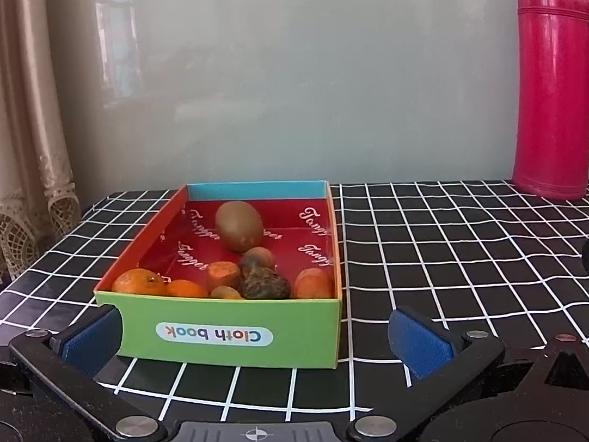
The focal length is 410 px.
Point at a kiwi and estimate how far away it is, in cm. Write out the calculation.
Location: (237, 221)
Opposite edges: (239, 201), (239, 252)
Size in the image = 252 − 201 = 51 px
Physical size ≈ 5.4 cm
Distance from the camera = focal length × physical size ÷ size in the image = 410 × 5.4 ÷ 51 = 43.4 cm
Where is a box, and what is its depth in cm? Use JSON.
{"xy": [222, 332], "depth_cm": 25.5}
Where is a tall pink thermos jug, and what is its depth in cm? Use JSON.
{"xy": [560, 98], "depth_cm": 44.6}
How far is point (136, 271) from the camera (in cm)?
28.3
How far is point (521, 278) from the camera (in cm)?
32.6
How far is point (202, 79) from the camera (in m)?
0.64
